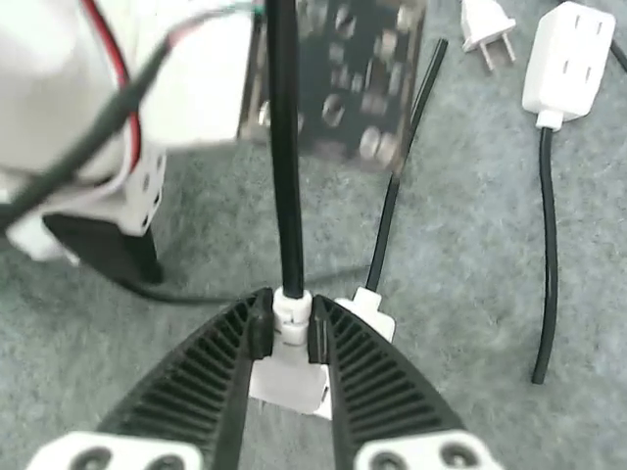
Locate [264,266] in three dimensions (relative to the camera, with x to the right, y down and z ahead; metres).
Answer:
(-0.028, 0.015, 0.206)

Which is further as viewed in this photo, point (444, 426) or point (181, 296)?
point (181, 296)

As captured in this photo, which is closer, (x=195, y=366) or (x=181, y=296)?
(x=195, y=366)

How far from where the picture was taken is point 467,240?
0.219 metres

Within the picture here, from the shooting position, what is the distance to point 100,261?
155 millimetres

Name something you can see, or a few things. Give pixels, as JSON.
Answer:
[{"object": "white plug", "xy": [285, 387]}]

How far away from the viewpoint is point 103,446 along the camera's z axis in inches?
2.86

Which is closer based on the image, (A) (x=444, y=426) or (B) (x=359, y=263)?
(A) (x=444, y=426)

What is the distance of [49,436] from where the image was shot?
0.189 meters

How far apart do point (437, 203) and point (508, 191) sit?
0.038 metres

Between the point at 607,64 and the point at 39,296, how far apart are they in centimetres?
30.2

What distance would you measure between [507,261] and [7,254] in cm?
23.1

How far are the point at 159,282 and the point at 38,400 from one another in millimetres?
71

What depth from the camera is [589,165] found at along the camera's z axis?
230 mm

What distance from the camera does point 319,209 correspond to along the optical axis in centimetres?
21.1

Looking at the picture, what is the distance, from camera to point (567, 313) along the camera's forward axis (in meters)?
0.223

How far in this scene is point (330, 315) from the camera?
122 mm

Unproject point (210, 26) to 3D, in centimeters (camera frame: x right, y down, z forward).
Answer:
(-2.5, -4.7, 9.9)
